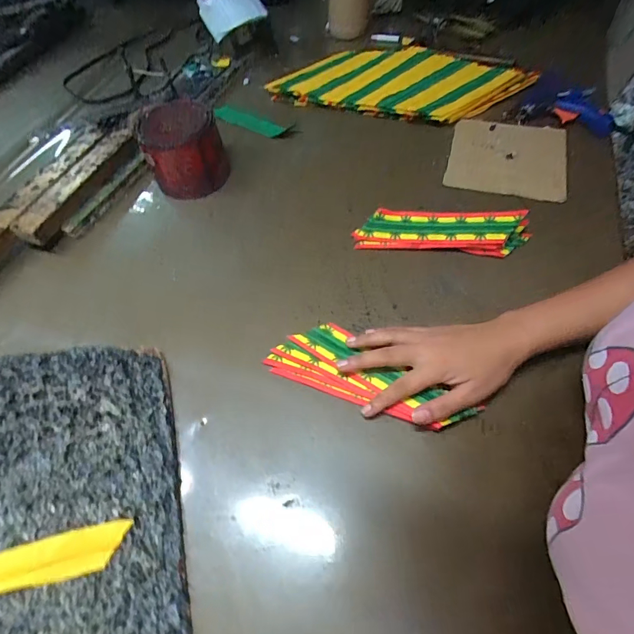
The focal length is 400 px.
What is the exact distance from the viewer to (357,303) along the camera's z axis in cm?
46.1

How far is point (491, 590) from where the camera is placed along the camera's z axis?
0.328 metres

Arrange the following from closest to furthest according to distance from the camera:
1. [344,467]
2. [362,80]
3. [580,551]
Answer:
1. [580,551]
2. [344,467]
3. [362,80]

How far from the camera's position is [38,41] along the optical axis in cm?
89.2

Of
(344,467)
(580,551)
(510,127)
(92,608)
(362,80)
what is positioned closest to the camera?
(580,551)

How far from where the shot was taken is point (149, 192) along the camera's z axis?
567 millimetres

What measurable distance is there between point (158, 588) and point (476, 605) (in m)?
0.249

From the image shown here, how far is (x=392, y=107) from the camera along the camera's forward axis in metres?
0.657

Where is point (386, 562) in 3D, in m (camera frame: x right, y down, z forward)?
(0.058, 0.206, 0.340)

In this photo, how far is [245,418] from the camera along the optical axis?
0.394 metres

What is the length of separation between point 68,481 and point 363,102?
66.2 centimetres

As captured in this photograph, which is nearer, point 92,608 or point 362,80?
point 92,608

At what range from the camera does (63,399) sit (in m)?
0.374

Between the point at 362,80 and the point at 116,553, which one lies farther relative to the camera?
the point at 362,80

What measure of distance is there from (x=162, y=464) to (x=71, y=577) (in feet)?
0.324

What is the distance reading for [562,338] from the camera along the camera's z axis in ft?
1.239

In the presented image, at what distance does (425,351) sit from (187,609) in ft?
0.943

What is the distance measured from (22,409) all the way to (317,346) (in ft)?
0.901

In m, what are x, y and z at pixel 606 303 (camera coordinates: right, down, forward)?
(0.270, -0.013, 0.377)

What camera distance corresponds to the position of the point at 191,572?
0.327 m

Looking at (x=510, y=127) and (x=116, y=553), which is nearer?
(x=116, y=553)

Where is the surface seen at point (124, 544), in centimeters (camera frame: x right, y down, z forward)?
(-15.2, 18.0, 32.0)

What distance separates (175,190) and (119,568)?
46.3 cm
